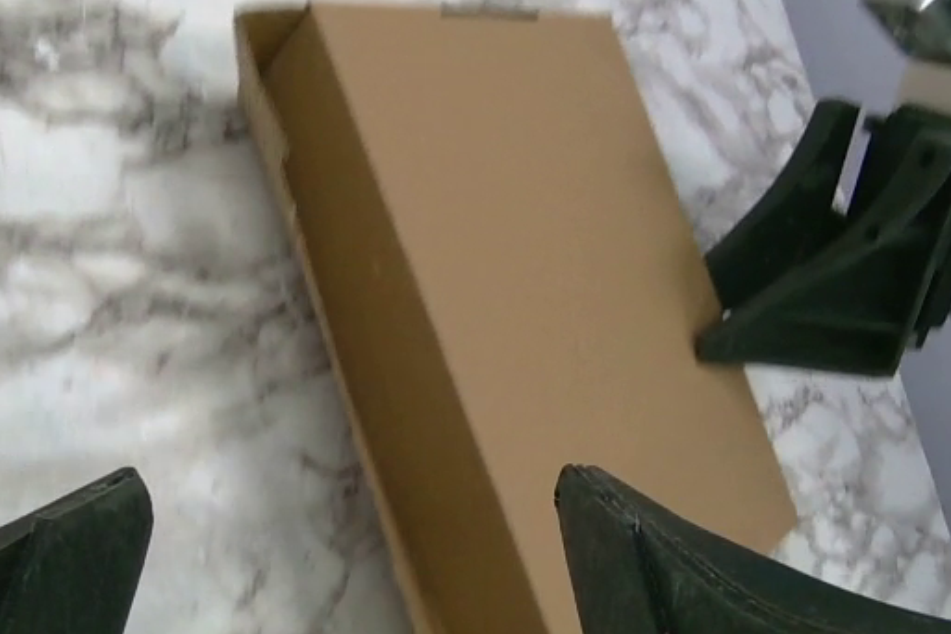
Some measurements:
<question>What distance lies between the cardboard located at (x=512, y=288) and the tips of the gripper? A rough figure will do.</question>
<answer>14 cm</answer>
